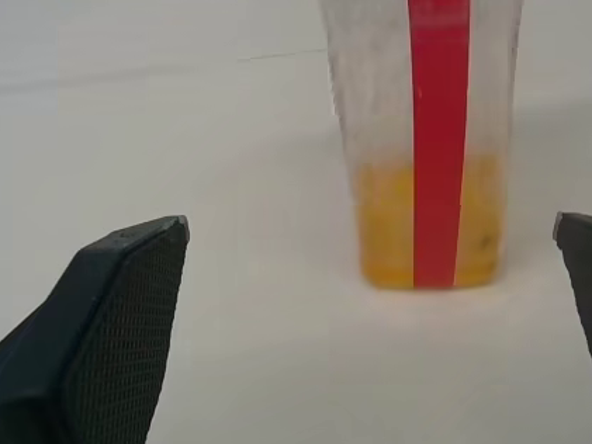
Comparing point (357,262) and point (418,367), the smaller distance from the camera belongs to point (418,367).
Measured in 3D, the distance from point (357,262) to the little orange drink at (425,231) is 25 mm.
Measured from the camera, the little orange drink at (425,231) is 153 mm away.
